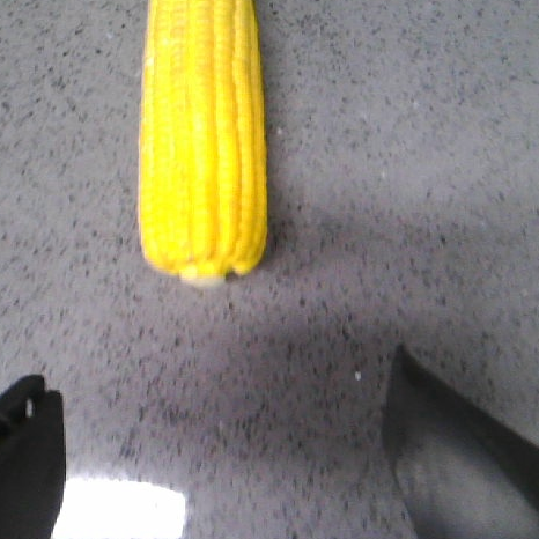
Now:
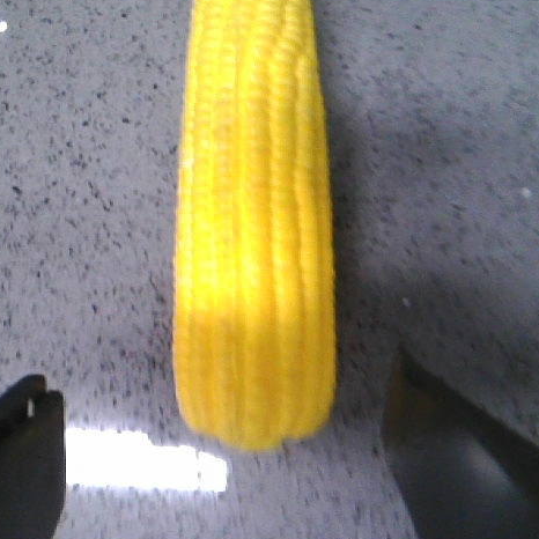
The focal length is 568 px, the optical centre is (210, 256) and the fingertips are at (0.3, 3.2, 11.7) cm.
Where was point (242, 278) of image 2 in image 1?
[193, 134]
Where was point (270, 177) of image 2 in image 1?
[213, 62]
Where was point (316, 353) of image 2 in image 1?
[251, 192]
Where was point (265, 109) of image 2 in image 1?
[210, 14]
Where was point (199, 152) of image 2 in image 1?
[159, 49]
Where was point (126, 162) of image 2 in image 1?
[99, 82]
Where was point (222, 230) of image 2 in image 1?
[177, 101]
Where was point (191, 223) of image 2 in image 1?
[153, 102]
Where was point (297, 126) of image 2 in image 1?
[235, 30]
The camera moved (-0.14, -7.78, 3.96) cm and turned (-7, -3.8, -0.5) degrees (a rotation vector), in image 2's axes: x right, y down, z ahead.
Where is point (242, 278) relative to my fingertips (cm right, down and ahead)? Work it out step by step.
Same point in image 1: (193, 134)
Lens distortion: small
Without the rotation = (193, 134) rotated by (7, 3.8, 0.5) degrees = (232, 59)
Parallax in y = 59 − 278 = -219 px
Pixels from centre = 59 − 256 = -197 px
Depth = (focal length × move down − pixels from centre × move ahead) / parallax = (568 × (-7.78) − (-197) × 3.96) / (-219) = (-4419.04 − (-780.12)) / (-219) = -3638.92 / (-219) = 16.6 cm
Right of the camera = (x − centre x) × depth / focal length = (242 − 210) × 16.6 / 568 = 0.9 cm
Down from the camera = (y − centre y) × depth / focal length = (278 − 256) × 16.6 / 568 = 0.6 cm
Offset = (right, down, depth) − fingertips = (0.9, 0.6, 16.6) − (0.3, 3.2, 11.7) = (0.6, -2.6, 4.9) cm
Between the fingers? no
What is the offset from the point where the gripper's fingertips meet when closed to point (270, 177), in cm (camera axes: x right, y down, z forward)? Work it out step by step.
Same point in image 1: (213, 62)
Lens distortion: small
Without the rotation = (213, 62) rotated by (7, 3.8, 0.5) degrees = (254, -20)
Parallax in y = -20 − 177 = -197 px
Pixels from centre = -20 − 256 = -276 px
Depth = (focal length × move down − pixels from centre × move ahead) / parallax = (568 × (-7.78) − (-276) × 3.96) / (-197) = (-4419.04 − (-1092.96)) / (-197) = -3326.08 / (-197) = 16.9 cm
Right of the camera = (x − centre x) × depth / focal length = (270 − 210) × 16.9 / 568 = 1.8 cm
Down from the camera = (y − centre y) × depth / focal length = (177 − 256) × 16.9 / 568 = -2.4 cm
Offset = (right, down, depth) − fingertips = (1.8, -2.4, 16.9) − (0.3, 3.2, 11.7) = (1.5, -5.6, 5.2) cm
Between the fingers? no
